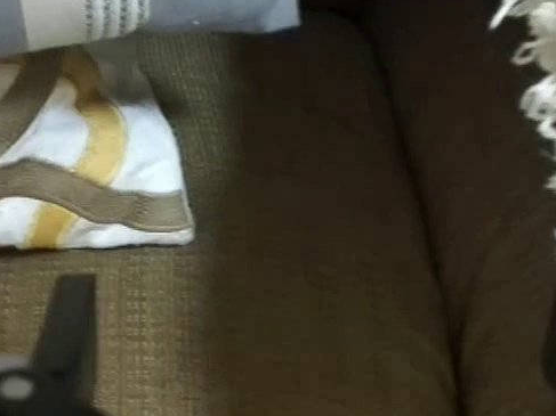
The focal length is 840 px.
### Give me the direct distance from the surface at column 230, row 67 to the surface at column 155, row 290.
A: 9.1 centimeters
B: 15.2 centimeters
B

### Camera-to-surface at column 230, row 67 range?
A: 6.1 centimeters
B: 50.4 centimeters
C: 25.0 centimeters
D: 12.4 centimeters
B

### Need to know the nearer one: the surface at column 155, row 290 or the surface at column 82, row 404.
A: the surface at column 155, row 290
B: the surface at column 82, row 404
B

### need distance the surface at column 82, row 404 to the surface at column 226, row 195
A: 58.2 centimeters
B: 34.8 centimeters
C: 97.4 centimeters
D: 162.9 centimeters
B

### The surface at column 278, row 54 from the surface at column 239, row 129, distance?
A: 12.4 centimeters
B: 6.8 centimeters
B

